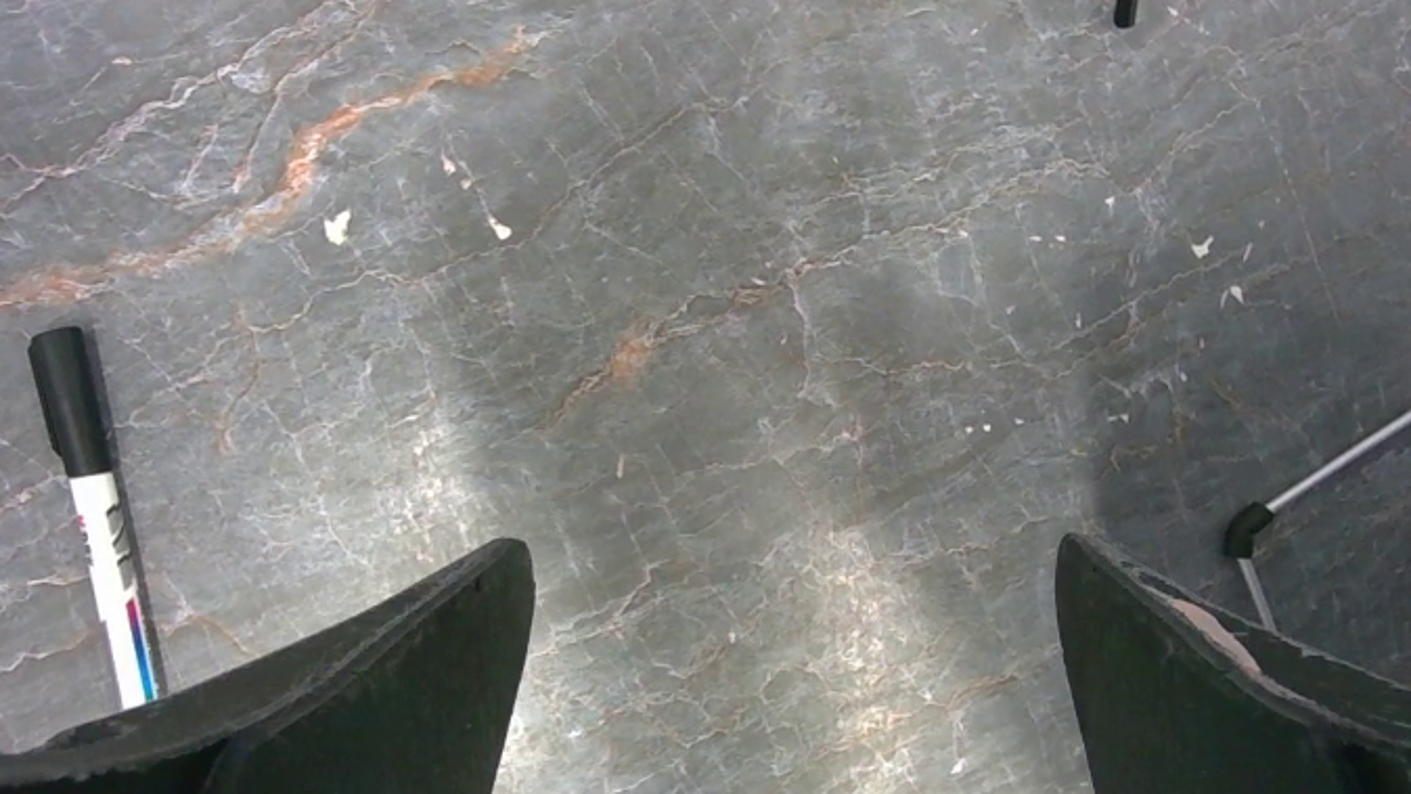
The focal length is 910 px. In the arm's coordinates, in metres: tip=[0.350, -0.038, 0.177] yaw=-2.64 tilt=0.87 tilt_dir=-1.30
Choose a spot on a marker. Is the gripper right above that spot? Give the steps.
Marker: at (57, 348)
Spot straight below the gripper: (665, 480)
Gap right in the image ≈ -0.170 m
Gap up in the image ≈ 0.042 m
Image right, in the arm's axes = (cos(yaw), sin(yaw)) = (cos(-2.64), sin(-2.64)) = (-0.877, -0.481)
Image up, in the arm's axes = (-sin(yaw), cos(yaw)) = (0.481, -0.877)
Move = gap right × image right + gap up × image up = -0.170 × (-0.877, -0.481) + 0.042 × (0.481, -0.877) = (0.169, 0.045) m
Goal = tip + move = (0.350, -0.038) + (0.169, 0.045) = (0.519, 0.007) m
Length of the move = √(0.169² + 0.045²) = 0.175 m
Lined up (within 0.02 m)? 0.175 ≥ 0.02, so no
